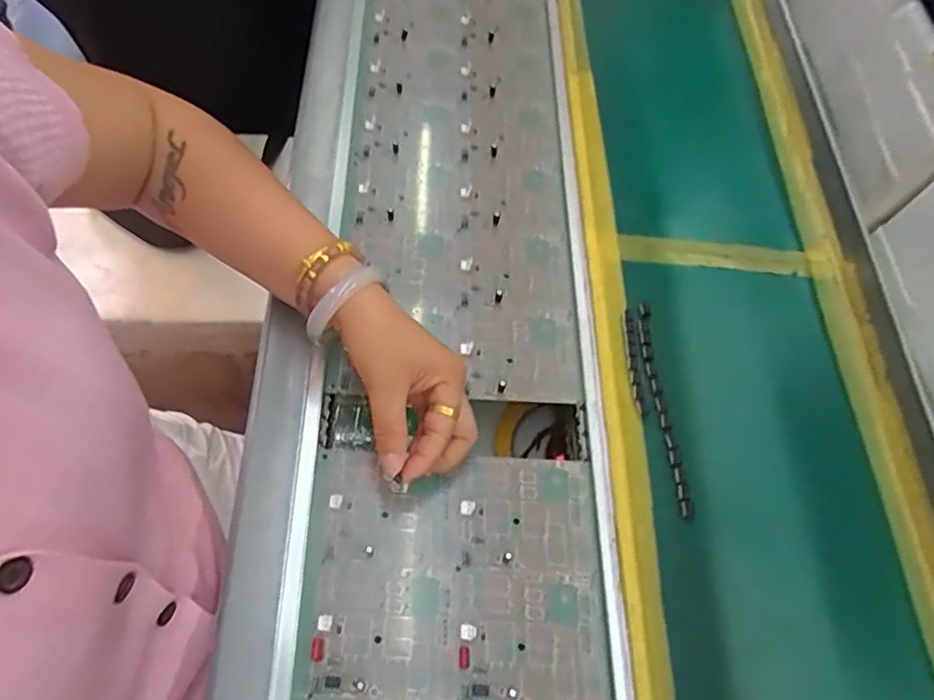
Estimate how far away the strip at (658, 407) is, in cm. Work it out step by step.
Edge pixels: (634, 304), (683, 519)
Real span ≈ 14.8 cm
Apparent span = √((683 - 634)² + (519 - 304)²) = 221 px
Focal length ≈ 620 px
Distance from the camera = focal length · real span / apparent span = 620 · 14.8 / 221 = 41.5 cm
